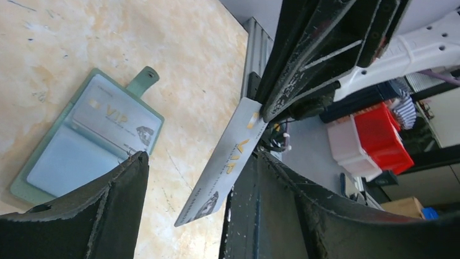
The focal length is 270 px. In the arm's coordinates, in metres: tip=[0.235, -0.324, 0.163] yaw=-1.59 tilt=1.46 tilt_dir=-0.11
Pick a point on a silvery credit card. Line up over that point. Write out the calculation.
Silvery credit card: at (246, 127)
Spot straight below the gripper: (96, 209)
Gap right in the picture ≈ 0.018 m
Gap up in the picture ≈ 0.018 m
Picture right, in the arm's axes = (cos(yaw), sin(yaw)) = (cos(-1.59), sin(-1.59)) = (-0.019, -1.000)
Picture up, in the arm's axes = (-sin(yaw), cos(yaw)) = (1.000, -0.019)
Move = gap right × picture right + gap up × picture up = 0.018 × (-0.019, -1.000) + 0.018 × (1.000, -0.019) = (0.018, -0.018) m
Target = tip + move = (0.235, -0.324) + (0.018, -0.018) = (0.253, -0.342) m
Length of the move = √(0.018² + (-0.018)²) = 0.025 m
Lined up to begin with (within 0.02 m)? 0.025 ≥ 0.02, so no
